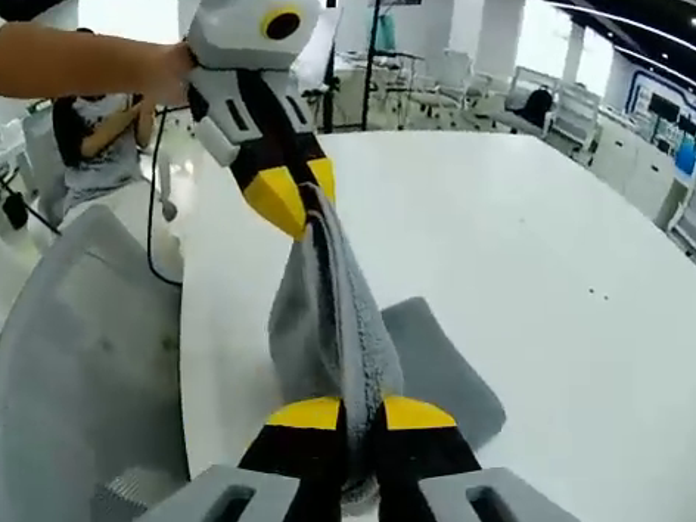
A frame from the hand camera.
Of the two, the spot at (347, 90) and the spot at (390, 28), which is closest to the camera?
The spot at (390, 28)

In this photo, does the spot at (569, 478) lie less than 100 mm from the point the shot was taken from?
No

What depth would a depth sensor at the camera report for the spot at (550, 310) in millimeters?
About 375 mm

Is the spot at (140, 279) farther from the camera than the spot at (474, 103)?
No

